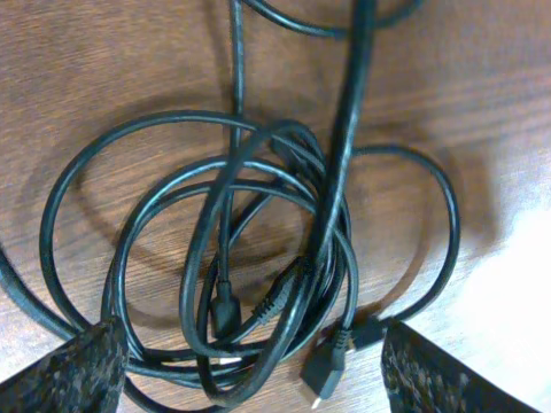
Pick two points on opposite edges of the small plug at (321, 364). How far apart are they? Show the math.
Physical size: about 2.1 cm
Endpoints: (309, 358), (342, 375)
Apparent size = sqrt((342 - 309)^2 + (375 - 358)^2) = 37 px
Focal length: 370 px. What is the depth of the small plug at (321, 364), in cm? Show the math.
Depth = focal length * physical size / apparent size = 370 * 2.1 / 37 = 21.0 cm
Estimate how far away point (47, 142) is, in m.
0.18
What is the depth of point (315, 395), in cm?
22.9
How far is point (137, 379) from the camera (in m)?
0.21
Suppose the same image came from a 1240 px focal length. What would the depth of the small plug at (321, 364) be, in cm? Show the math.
Depth = focal length * physical size / apparent size = 1240 * 2.1 / 37 = 70.4 cm
